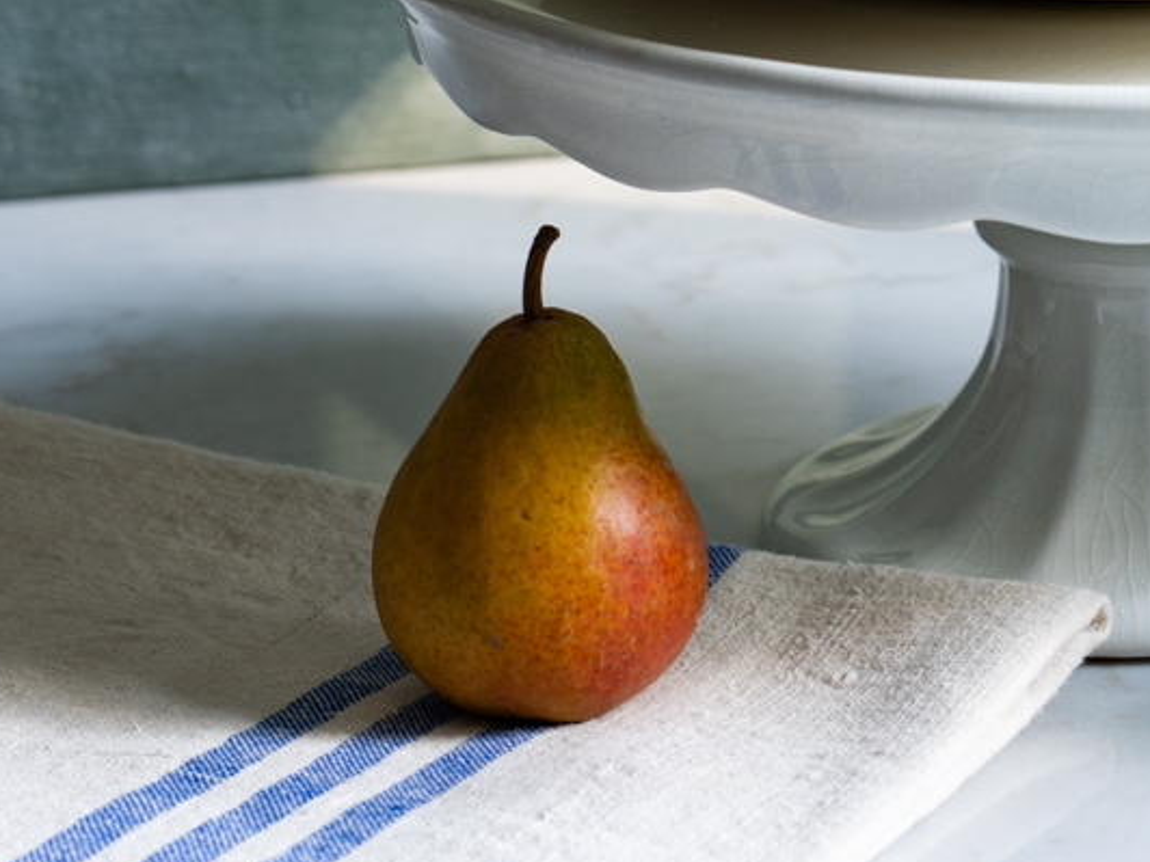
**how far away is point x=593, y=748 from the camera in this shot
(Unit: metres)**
0.682 metres

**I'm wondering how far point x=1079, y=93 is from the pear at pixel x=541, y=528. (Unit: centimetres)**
12.3 centimetres

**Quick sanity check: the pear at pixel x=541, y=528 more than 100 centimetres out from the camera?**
no

